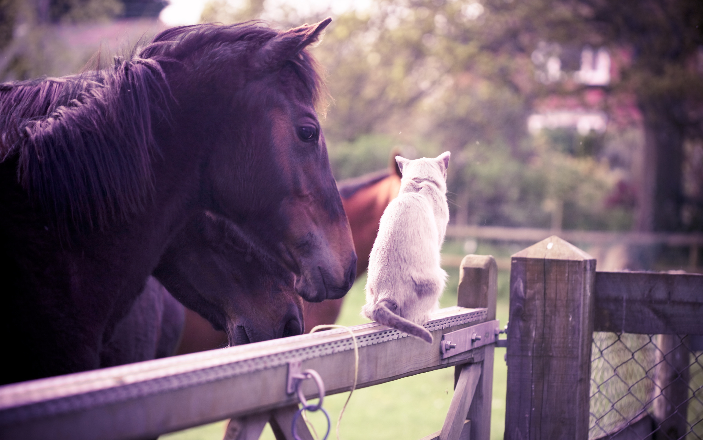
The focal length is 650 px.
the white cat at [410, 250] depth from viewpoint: 1.23 meters
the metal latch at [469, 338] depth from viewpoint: 1.41 meters
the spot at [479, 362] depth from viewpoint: 1.49 meters
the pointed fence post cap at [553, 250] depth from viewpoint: 1.48 meters
